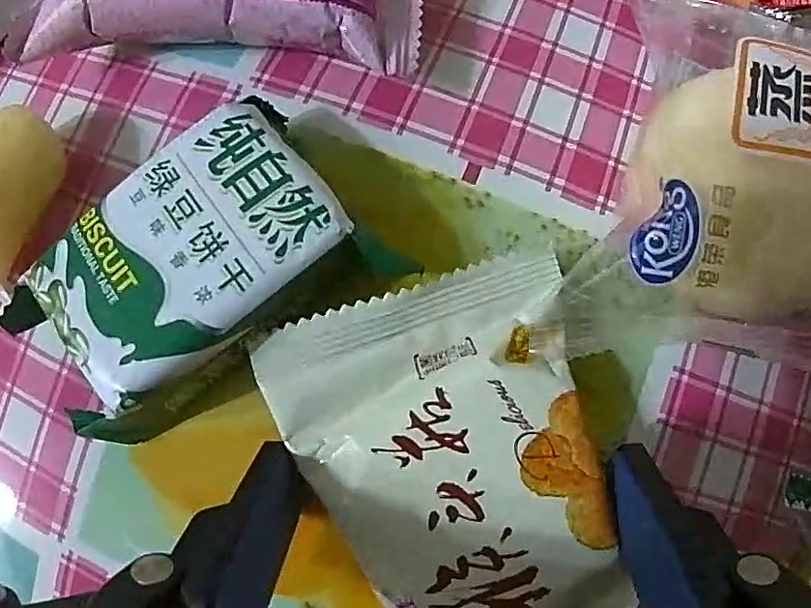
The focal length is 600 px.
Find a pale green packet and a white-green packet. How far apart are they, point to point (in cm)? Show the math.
Pale green packet: at (222, 242), depth ≈ 10.7 cm
White-green packet: at (448, 459), depth ≈ 11.0 cm
Gap across the image ≈ 5.9 cm
Depth gap = 11.0 - 10.7 = 0.3 cm
Distance = √(gap across the image² + depth gap²) = √(5.9² + 0.3²) = 5.9 cm
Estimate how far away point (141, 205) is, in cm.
10.6
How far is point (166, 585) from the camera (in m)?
0.070
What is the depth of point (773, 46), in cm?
9.8
